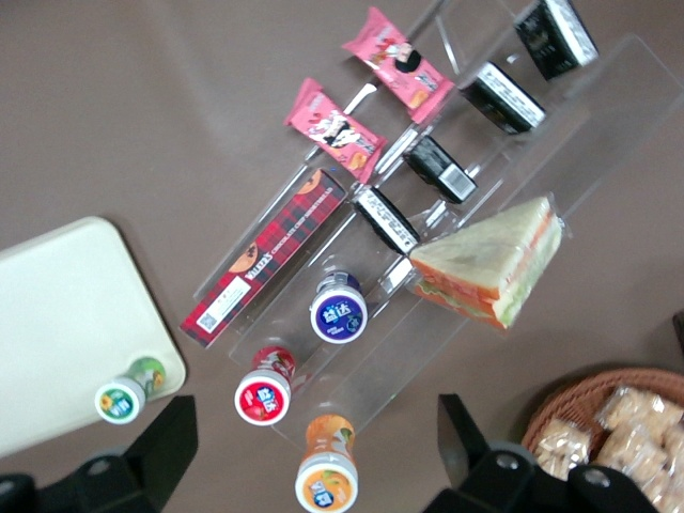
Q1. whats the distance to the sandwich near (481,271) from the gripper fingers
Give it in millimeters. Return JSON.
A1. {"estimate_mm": 202}

